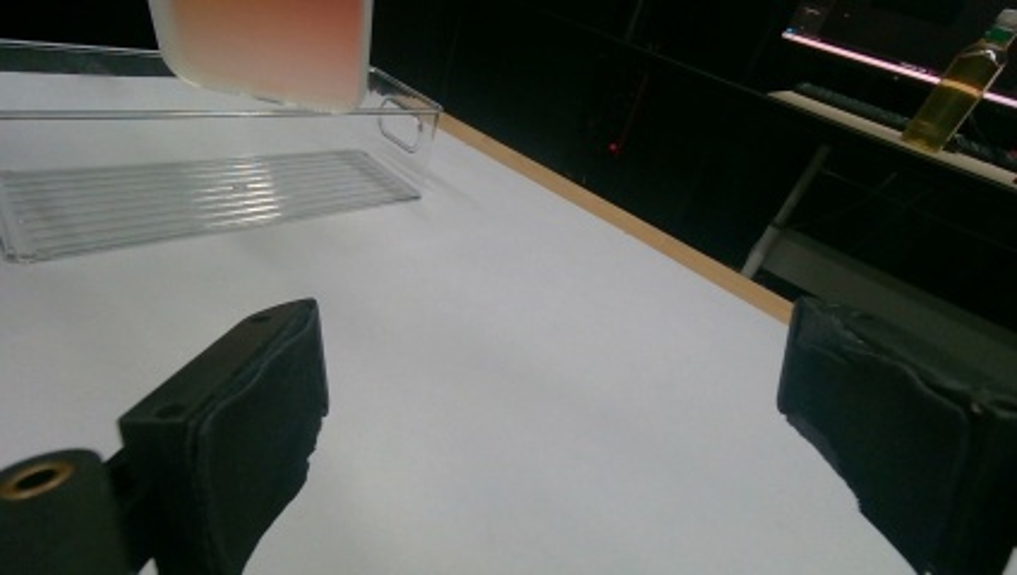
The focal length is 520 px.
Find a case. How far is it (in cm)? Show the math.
Position in the image: (269, 41)
Edges: (161, 56), (368, 56)
Apparent span = 368 - 161 = 207 px
True span ≈ 8.0 cm
Distance from the camera = focal length · true span / apparent span = 520 · 8.0 / 207 = 20.1 cm
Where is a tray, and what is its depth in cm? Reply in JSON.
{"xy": [205, 190], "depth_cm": 33.3}
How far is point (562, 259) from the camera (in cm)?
39.5
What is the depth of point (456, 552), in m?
0.188
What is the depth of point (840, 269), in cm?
154.0
